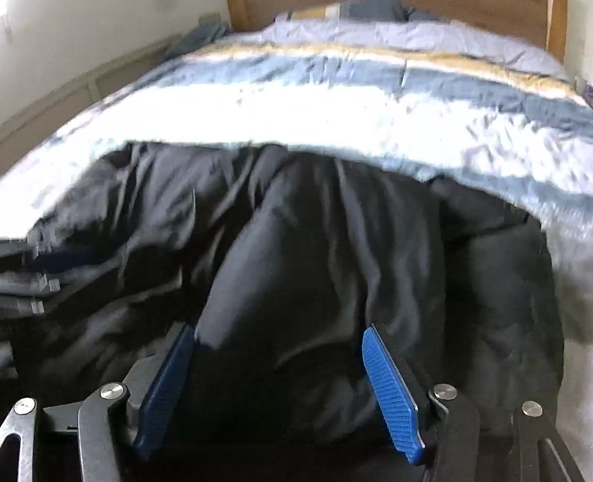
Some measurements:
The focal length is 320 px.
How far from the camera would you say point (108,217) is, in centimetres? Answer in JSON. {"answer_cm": 23.3}
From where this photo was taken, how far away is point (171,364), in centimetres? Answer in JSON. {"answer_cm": 8.6}
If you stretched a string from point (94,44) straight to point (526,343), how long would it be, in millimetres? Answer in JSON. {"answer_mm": 1906}
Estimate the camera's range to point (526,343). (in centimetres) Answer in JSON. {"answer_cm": 13.6}
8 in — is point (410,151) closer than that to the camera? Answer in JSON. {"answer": false}
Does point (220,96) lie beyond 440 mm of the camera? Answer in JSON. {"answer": true}
